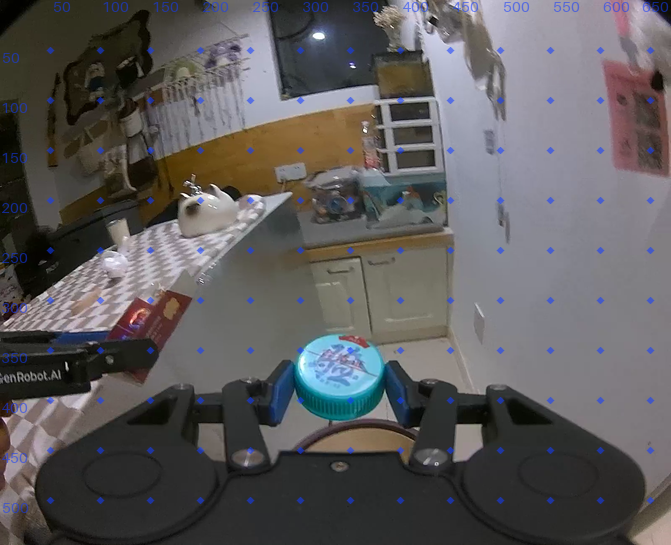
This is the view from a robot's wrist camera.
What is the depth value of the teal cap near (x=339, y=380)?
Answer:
5.1 in
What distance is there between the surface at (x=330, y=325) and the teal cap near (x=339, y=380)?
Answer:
49.0 in
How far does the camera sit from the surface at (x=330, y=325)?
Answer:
53.8 in
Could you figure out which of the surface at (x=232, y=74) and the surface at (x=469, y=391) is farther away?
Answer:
The surface at (x=232, y=74)
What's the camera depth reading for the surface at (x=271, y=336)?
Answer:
28.5 in
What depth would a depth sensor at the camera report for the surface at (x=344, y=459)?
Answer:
2.2 in
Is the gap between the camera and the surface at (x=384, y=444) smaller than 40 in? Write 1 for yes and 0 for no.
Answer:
1
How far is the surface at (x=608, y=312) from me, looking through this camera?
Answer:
11.5 in
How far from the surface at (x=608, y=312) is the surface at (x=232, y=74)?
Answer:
75.6 in
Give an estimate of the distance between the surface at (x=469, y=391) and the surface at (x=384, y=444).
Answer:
27.6 in
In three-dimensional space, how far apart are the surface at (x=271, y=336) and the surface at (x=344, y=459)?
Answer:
27.3 in
